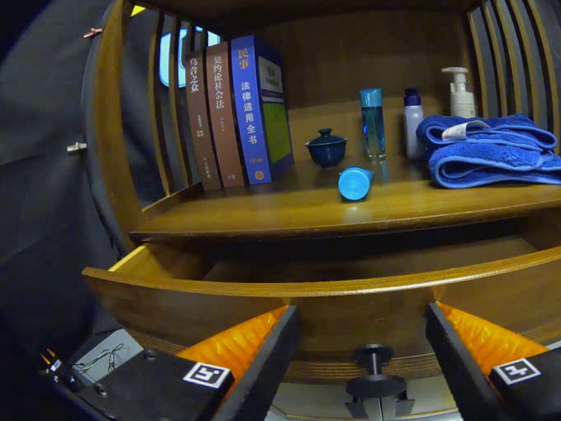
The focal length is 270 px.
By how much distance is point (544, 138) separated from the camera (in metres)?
0.183

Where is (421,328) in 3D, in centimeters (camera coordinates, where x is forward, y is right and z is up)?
(12.4, 7.4, -7.9)

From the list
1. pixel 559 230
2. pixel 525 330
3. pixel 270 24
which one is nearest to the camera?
pixel 525 330

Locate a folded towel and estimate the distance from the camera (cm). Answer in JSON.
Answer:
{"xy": [496, 150], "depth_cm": 19.6}

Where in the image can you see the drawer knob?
(373, 369)

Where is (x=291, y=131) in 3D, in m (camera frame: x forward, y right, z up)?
(0.543, 0.016, 0.187)

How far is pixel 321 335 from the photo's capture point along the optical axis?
142 mm

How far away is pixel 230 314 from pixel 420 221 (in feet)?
0.527

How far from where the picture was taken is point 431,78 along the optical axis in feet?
1.373

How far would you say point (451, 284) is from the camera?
0.366 feet

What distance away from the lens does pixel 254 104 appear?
14.89 inches

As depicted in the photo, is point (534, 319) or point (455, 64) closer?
point (534, 319)

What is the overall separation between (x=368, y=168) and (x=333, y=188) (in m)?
0.107

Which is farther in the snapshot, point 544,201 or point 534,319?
point 544,201

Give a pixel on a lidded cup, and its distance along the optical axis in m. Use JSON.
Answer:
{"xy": [326, 147], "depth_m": 0.421}

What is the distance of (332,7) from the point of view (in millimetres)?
383

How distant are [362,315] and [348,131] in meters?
0.462

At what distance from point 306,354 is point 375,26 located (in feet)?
2.025

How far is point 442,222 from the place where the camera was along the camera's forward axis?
0.186m

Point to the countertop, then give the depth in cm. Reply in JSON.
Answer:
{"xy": [356, 212], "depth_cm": 23.3}

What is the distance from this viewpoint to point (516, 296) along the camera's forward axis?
103 millimetres
